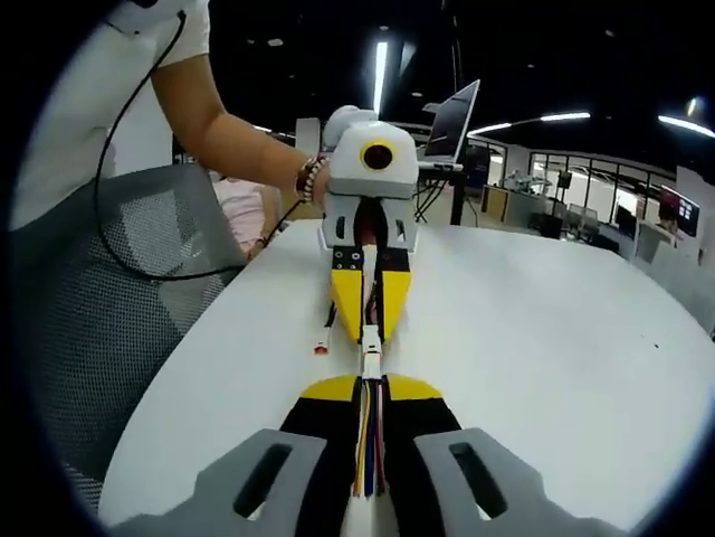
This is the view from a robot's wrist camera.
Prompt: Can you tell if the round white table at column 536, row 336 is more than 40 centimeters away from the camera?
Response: Nope.

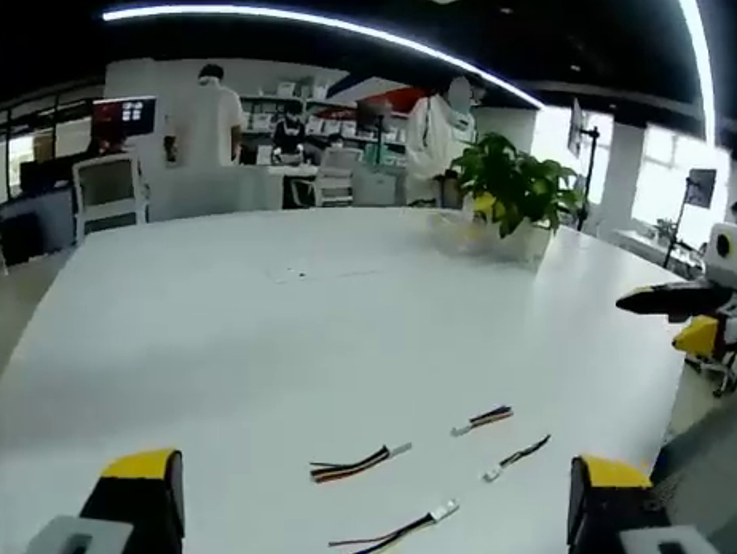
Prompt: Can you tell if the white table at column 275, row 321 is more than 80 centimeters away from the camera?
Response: Nope.

